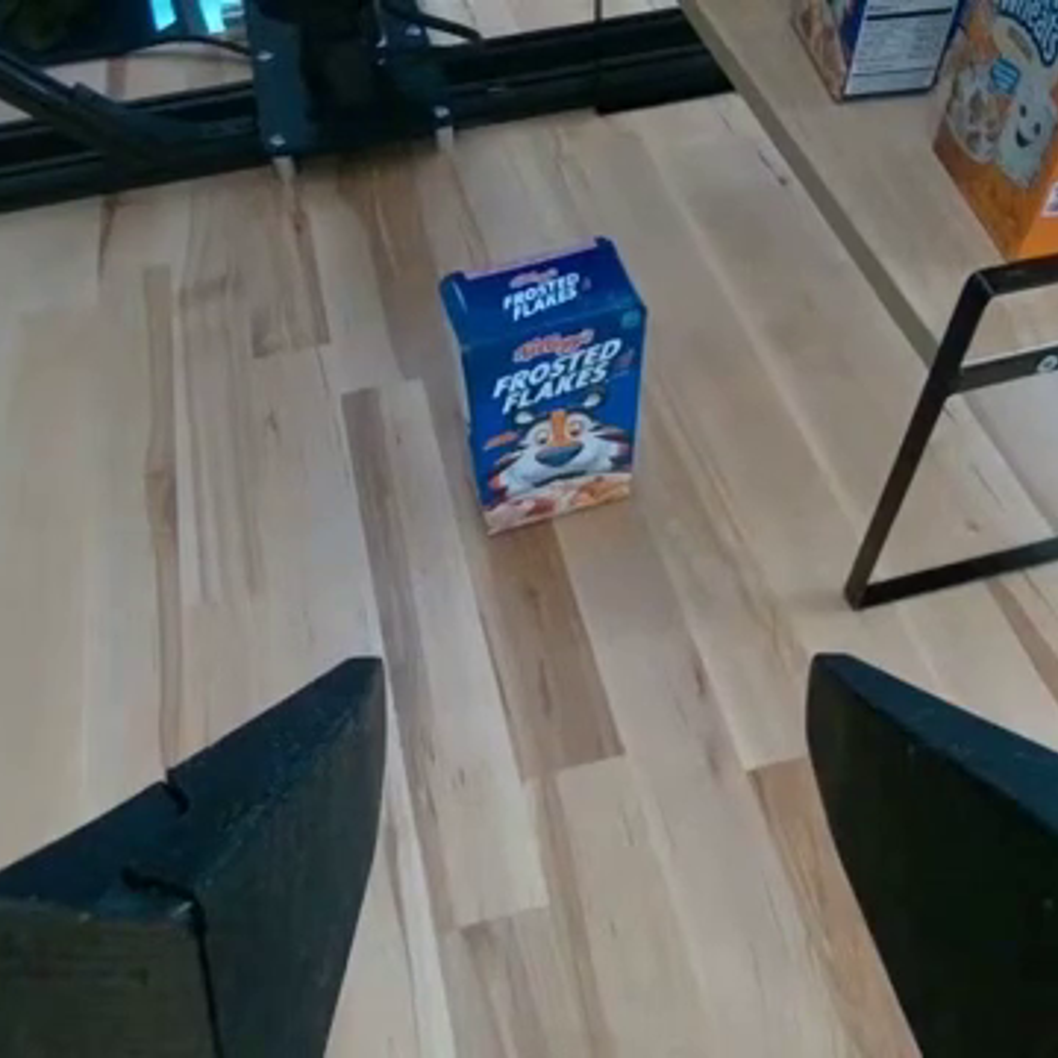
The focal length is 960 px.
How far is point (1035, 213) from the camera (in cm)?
30.9
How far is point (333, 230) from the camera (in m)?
0.589
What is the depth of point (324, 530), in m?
0.459
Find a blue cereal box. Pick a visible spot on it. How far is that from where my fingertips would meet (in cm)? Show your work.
Where the fingertips would meet: at (610, 694), depth ≈ 10.9 cm
Blue cereal box: at (542, 312), depth ≈ 35.9 cm
Forward = object depth - fingertip depth = 35.9 - 10.9 = 25.0 cm
Right of the fingertips ≈ -0.1 cm
Down from the fingertips ≈ -10.1 cm
Total distance = √(forward² + right² + down²) = √(25.0² + (-0.1)² + (-10.1)²) = 27.0 cm
